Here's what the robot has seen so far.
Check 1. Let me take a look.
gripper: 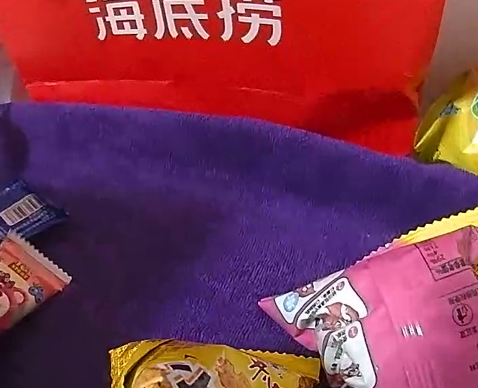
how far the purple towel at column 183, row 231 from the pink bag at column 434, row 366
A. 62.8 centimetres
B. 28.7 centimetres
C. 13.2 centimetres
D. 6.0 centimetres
C
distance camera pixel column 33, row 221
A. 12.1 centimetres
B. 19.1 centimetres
B
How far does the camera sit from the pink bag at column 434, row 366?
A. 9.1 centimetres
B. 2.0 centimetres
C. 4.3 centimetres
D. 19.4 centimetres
A
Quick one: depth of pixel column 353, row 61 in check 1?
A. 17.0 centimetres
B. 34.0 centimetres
A
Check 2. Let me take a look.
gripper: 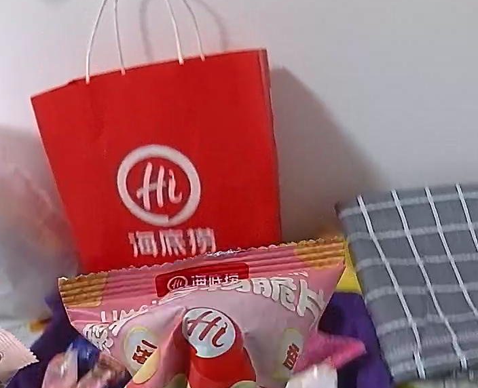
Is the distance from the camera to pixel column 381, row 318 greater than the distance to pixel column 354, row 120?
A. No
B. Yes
A
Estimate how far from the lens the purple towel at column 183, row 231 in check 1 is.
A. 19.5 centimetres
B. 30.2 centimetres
A
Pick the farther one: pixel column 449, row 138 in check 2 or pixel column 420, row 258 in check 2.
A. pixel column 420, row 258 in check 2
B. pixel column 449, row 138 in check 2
B
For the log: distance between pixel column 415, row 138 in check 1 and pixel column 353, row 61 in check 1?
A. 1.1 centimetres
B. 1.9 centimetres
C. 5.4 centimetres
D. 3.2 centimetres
C
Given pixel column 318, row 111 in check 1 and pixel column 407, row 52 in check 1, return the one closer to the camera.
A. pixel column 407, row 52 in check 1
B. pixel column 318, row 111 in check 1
A
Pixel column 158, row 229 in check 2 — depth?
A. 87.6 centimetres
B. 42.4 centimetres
B
